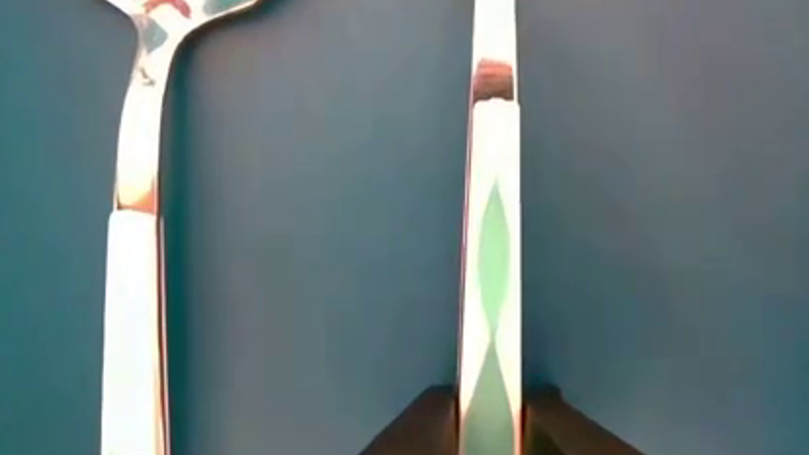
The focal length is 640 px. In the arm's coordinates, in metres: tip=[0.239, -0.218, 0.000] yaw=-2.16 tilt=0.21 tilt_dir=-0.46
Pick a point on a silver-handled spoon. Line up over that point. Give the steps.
Silver-handled spoon: pixel (481, 245)
Where the gripper would land: (487, 414)
Gap right in the picture ≈ -0.002 m
Gap up in the picture ≈ 0.029 m
Picture right, in the arm's axes = (cos(yaw), sin(yaw)) = (cos(-2.16), sin(-2.16)) = (-0.556, -0.831)
Picture up, in the arm's axes = (-sin(yaw), cos(yaw)) = (0.831, -0.556)
Move = gap right × picture right + gap up × picture up = -0.002 × (-0.556, -0.831) + 0.029 × (0.831, -0.556) = (0.025, -0.014) m
New position = tip + move = (0.239, -0.218) + (0.025, -0.014) = (0.264, -0.232) m
Distance to move = √(0.025² + (-0.014)²) = 0.029 m
Lined up to begin with (within 0.02 m)? 0.029 ≥ 0.02, so no
